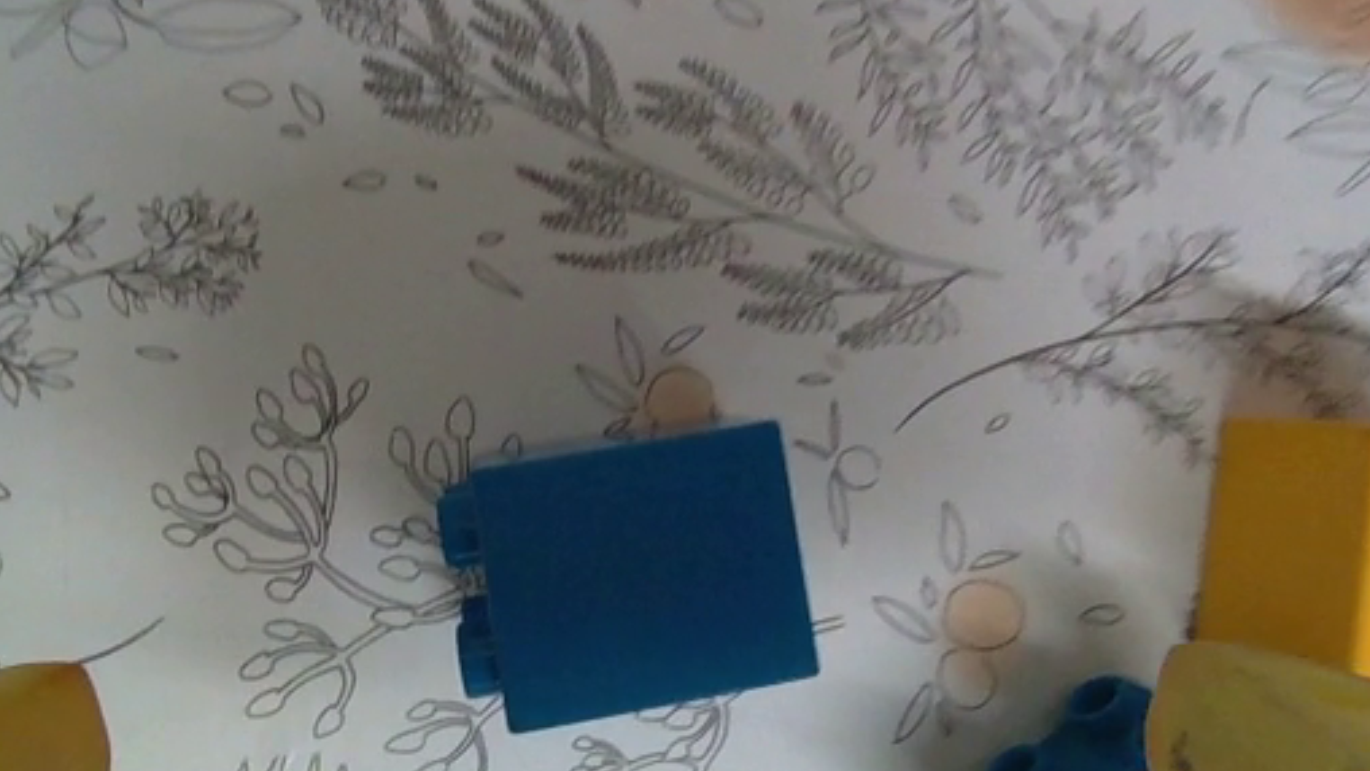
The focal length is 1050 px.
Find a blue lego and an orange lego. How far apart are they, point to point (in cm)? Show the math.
Blue lego: pixel (640, 562), depth ~ 12.9 cm
Orange lego: pixel (1330, 564), depth ~ 14.1 cm
Offset across the image ~ 9.4 cm
Depth offset = 14.1 - 12.9 = 1.2 cm
Distance = sqrt(offset across the image**2 + depth offset**2) = sqrt(9.4**2 + 1.2**2) = 9.5 cm
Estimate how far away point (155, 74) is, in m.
0.155
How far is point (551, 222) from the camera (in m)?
0.159
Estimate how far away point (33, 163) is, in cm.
15.2
